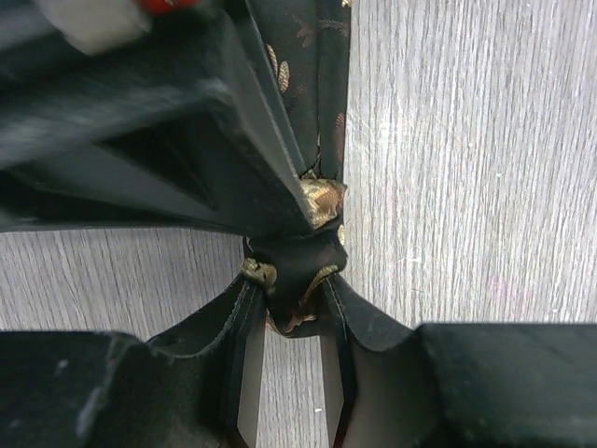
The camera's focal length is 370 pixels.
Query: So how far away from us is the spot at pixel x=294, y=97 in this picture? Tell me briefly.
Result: The depth is 12.8 centimeters.
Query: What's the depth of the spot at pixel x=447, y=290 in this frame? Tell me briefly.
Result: Somewhere near 16.8 centimeters.
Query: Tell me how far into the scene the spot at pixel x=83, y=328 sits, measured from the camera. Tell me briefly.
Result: I'd say 16.6 centimeters.
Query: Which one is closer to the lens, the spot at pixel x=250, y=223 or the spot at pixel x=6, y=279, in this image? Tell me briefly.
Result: Pretty sure it's the spot at pixel x=250, y=223.
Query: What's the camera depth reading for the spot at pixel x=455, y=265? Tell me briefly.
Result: It's roughly 16.4 centimeters from the lens.
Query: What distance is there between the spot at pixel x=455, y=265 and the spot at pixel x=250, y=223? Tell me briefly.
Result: Just about 10.4 centimeters.
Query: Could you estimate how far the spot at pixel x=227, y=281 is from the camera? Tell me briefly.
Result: 16.2 centimeters, roughly.
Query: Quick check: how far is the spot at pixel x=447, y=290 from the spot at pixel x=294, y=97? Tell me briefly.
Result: About 11.0 centimeters.
